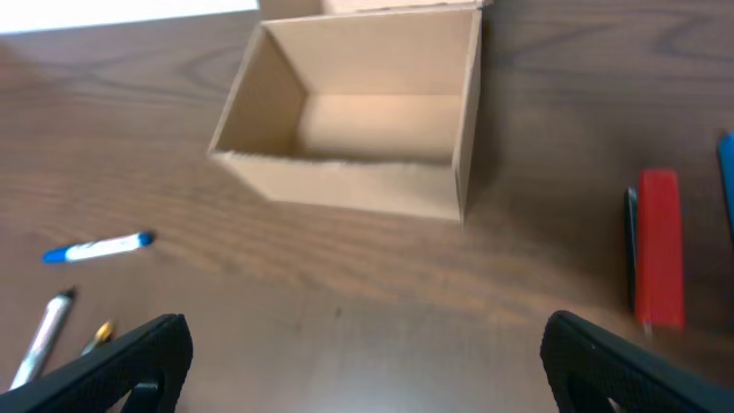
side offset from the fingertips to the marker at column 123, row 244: Left 0.258 meters.
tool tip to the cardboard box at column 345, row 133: 0.306 meters.
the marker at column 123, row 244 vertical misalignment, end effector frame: Down 0.131 meters.
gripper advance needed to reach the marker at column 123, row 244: 0.266 meters.
